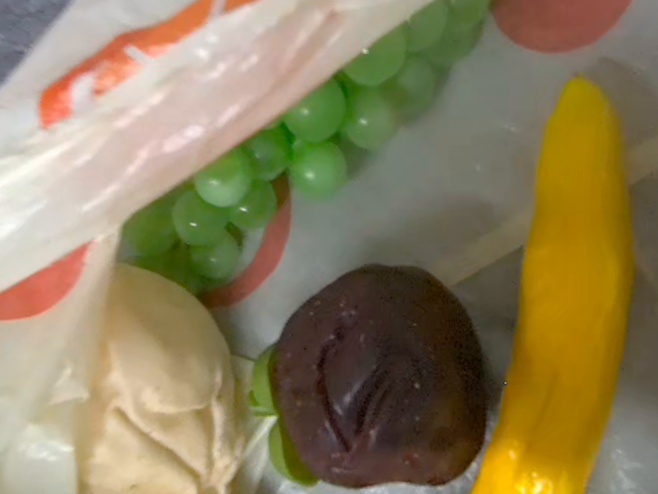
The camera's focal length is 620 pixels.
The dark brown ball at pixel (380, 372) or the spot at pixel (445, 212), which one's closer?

the dark brown ball at pixel (380, 372)

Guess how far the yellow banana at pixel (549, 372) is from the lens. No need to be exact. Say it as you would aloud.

seventeen centimetres

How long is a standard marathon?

A marathon is about 42.2 km long.

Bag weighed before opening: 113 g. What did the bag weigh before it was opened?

It weighed 113 g.

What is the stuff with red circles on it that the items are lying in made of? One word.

Plastic

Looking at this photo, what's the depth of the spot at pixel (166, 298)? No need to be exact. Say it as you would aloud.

twenty centimetres

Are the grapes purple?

No, they're green.

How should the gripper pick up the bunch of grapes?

Move the loose plastic aside first, then grip the bunch gently so none of the grapes come off.

